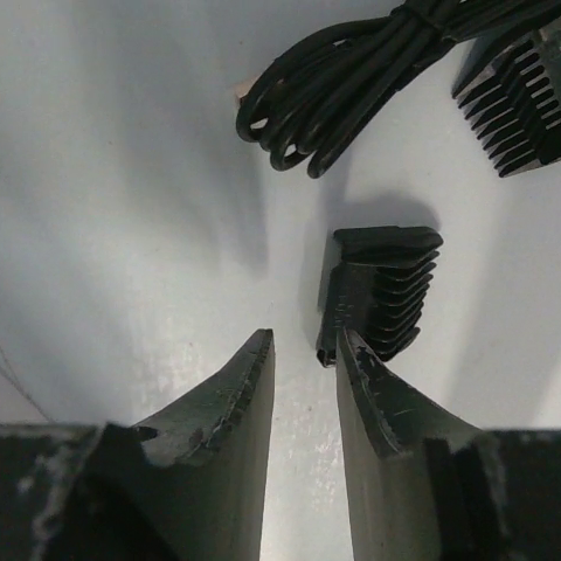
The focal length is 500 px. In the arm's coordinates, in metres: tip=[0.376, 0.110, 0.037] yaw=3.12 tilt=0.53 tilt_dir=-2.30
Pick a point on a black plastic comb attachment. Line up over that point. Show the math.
Black plastic comb attachment: pixel (380, 277)
Spot straight below the gripper: (282, 305)
Gap right in the image ≈ 0.030 m
Gap up in the image ≈ 0.010 m
Image right, in the arm's axes = (cos(yaw), sin(yaw)) = (cos(3.12), sin(3.12)) = (-1.000, 0.022)
Image up, in the arm's axes = (-sin(yaw), cos(yaw)) = (-0.022, -1.000)
Move = gap right · image right + gap up · image up = 0.030 · (-1.000, 0.022) + 0.010 · (-0.022, -1.000) = (-0.030, -0.009) m
Target = tip + move = (0.376, 0.110) + (-0.030, -0.009) = (0.346, 0.101) m
Length of the move = √((-0.030)² + (-0.009)²) = 0.031 m
Lined up before moving (within 0.02 m)? 0.031 ≥ 0.02, so no
